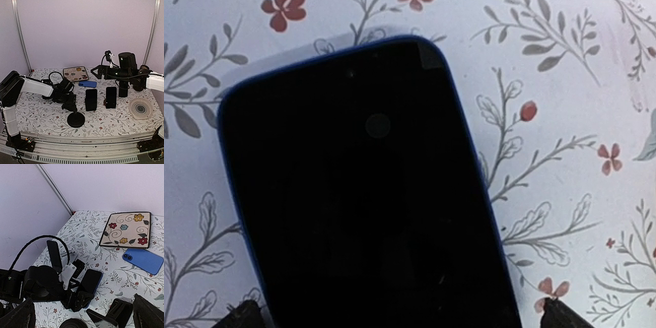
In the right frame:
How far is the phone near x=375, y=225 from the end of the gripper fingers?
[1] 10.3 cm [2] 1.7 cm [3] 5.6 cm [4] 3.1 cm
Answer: 4
